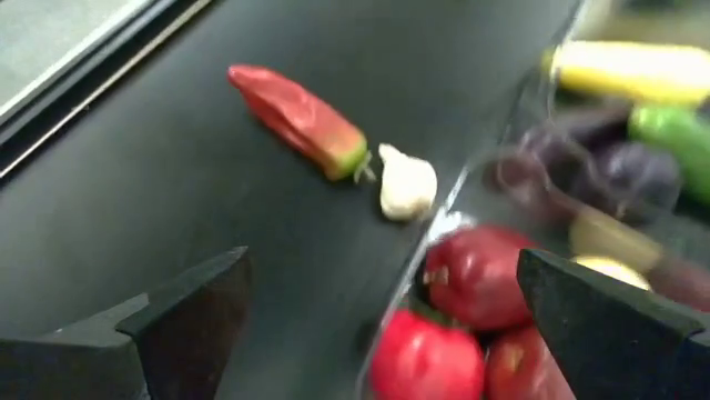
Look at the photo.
<question>With image x growing to the right, if the target is the white garlic and the gripper is at the red chili located at <297, 118>, is the error (target x minus gripper x) positive or negative?</question>
<answer>positive</answer>
<question>Would a sideways shift to the camera's left take the gripper away from or toward the red chili located at <297, 118>?</question>
<answer>toward</answer>
